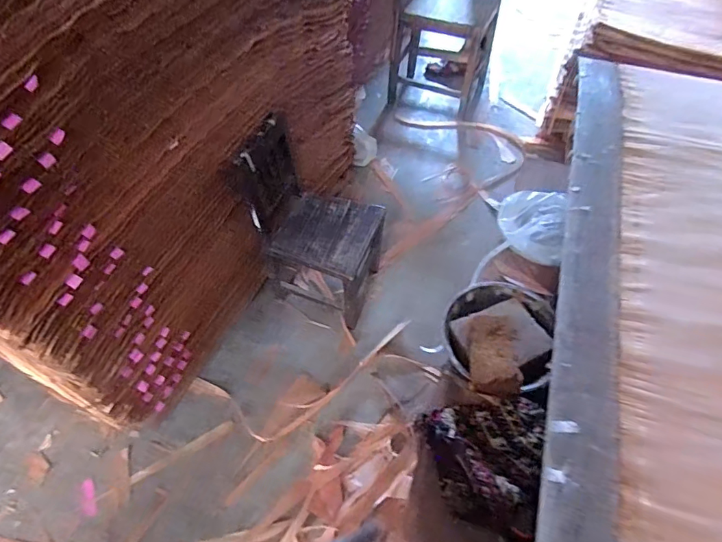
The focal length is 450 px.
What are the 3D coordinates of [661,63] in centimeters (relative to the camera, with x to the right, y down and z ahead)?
(109.0, -75.6, 172.8)

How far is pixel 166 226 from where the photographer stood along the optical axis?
1.060m

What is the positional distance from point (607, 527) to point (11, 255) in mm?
953

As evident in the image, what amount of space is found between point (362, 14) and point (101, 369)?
199.1 cm

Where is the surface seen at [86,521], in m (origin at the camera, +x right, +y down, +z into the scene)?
(-0.756, 0.688, 1.167)

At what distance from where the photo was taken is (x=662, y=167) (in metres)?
0.821

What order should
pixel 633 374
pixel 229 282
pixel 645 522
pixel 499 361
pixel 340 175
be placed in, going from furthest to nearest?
pixel 340 175
pixel 229 282
pixel 499 361
pixel 633 374
pixel 645 522

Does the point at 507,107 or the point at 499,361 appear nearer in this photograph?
the point at 499,361

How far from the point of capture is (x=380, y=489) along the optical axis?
4.079 ft

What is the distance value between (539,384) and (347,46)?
1.291m

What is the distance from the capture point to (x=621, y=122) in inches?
35.83

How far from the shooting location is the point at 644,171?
0.817 meters

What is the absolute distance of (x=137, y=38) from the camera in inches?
31.93

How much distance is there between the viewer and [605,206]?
2.551 ft

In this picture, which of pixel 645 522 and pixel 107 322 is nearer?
pixel 645 522

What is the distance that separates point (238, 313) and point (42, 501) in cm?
77.2

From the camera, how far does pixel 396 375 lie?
4.827 feet

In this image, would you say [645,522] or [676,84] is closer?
[645,522]

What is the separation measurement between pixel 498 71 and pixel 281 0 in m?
1.790

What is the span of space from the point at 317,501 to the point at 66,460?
2.534ft

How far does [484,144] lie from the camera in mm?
2189

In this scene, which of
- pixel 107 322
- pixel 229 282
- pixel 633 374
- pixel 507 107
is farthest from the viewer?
pixel 507 107

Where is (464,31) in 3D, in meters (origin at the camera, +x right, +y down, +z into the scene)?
(0.453, -1.067, 2.055)
